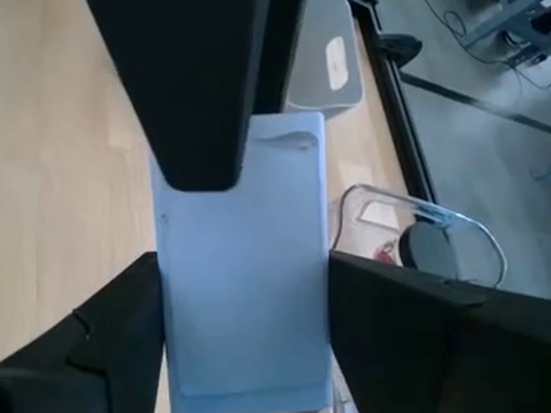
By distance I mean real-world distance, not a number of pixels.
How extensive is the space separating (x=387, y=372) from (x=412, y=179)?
0.479 m

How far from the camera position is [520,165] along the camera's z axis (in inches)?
115.87

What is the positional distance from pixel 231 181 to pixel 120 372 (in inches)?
1.33

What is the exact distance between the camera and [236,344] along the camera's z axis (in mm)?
96

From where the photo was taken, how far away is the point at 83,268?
281 mm

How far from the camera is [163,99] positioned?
73 mm

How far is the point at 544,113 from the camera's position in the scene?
3504 mm

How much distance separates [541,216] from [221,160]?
10.178 feet

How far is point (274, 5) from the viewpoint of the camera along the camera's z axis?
11.2 cm

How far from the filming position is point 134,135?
34.0 cm

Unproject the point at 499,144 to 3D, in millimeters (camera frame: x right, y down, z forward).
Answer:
(1233, -350, 2880)

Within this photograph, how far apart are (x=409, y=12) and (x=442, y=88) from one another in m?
0.517

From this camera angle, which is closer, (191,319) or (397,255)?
(191,319)

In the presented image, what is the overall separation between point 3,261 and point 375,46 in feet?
1.595

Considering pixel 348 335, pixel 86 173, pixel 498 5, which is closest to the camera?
pixel 348 335

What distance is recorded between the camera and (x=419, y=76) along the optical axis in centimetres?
262.3

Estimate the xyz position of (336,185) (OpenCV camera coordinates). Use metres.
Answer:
(0.056, -0.020, 0.467)

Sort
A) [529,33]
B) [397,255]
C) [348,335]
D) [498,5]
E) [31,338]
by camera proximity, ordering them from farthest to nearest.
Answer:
1. [498,5]
2. [529,33]
3. [397,255]
4. [31,338]
5. [348,335]

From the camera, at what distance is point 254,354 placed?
0.097 metres

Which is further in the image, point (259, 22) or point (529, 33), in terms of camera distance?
point (529, 33)

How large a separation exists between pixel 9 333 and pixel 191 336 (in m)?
0.199

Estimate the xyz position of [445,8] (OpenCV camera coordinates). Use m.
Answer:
(1.063, -1.265, 3.206)

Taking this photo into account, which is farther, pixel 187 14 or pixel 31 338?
pixel 31 338
